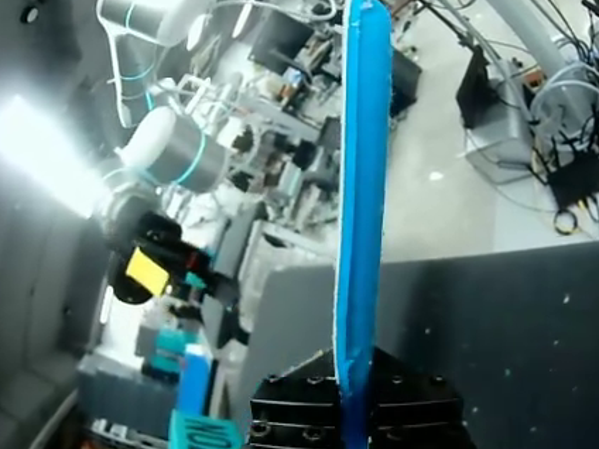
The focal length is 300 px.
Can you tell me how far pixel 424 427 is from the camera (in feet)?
0.21

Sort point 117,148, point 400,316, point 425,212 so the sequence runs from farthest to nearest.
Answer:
point 425,212 → point 117,148 → point 400,316

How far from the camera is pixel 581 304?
0.12 meters

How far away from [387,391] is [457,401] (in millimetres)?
21

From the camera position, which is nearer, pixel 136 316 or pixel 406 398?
pixel 406 398

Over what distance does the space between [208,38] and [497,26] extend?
4.74 meters

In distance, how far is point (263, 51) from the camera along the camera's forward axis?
1979 mm

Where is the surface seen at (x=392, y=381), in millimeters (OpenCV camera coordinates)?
(27, 48, 79)

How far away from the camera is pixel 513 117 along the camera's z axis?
27.06 inches

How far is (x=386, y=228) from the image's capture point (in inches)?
64.54

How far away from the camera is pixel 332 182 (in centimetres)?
233.3

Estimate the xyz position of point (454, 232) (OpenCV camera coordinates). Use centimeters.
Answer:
(64.9, 2.7, 114.4)

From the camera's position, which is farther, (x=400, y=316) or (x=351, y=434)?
(x=400, y=316)

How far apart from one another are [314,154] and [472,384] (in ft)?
7.88

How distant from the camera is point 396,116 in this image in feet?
6.81

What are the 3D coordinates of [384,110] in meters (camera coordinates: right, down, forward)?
(0.019, -0.026, 0.063)

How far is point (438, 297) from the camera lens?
9.28 inches

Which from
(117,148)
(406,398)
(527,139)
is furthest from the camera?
(527,139)

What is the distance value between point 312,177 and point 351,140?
2.35 metres

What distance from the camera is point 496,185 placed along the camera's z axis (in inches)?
35.62

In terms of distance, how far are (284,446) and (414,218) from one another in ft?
4.91

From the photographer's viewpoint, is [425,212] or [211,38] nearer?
[425,212]

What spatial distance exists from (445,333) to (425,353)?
0.086 feet
